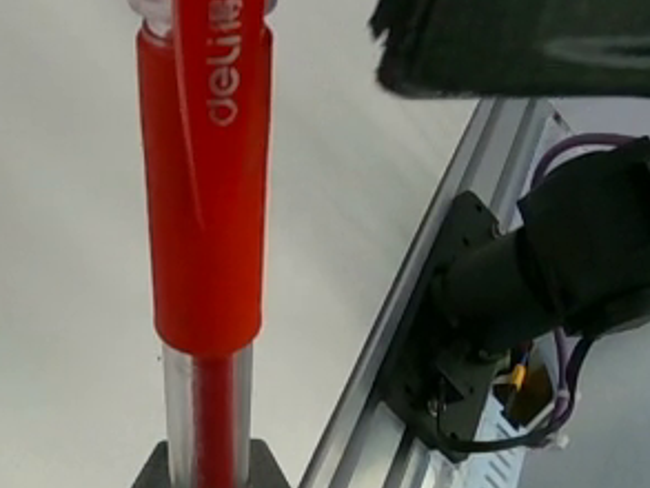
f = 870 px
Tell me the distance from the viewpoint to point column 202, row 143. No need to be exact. Roughly 7 cm.
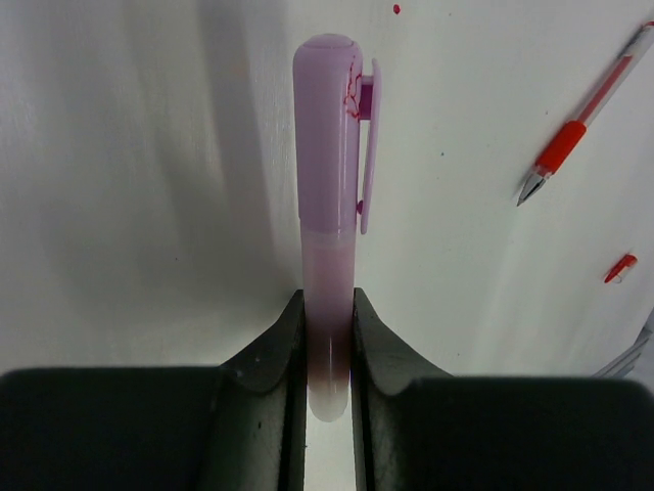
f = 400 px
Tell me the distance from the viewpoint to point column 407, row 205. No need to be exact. Roughly 16 cm.
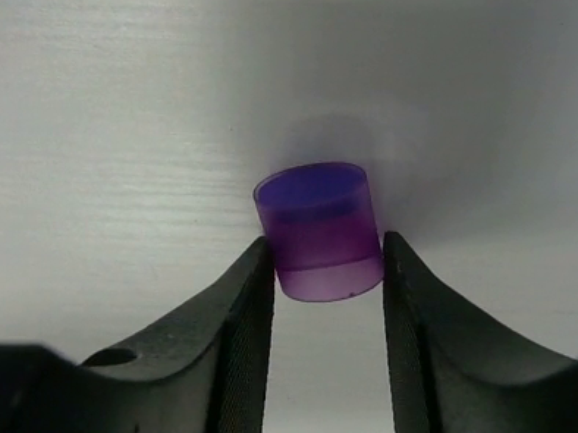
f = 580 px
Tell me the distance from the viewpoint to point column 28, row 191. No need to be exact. Roughly 14 cm.
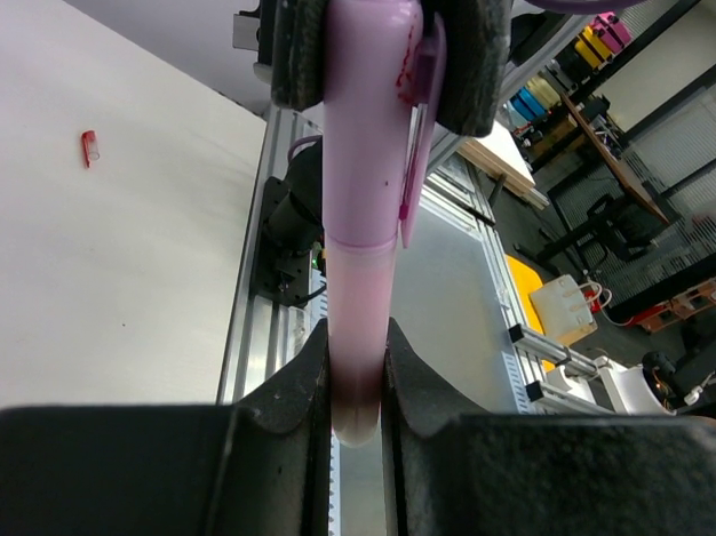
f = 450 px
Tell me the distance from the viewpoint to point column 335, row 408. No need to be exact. Roughly 12 cm.
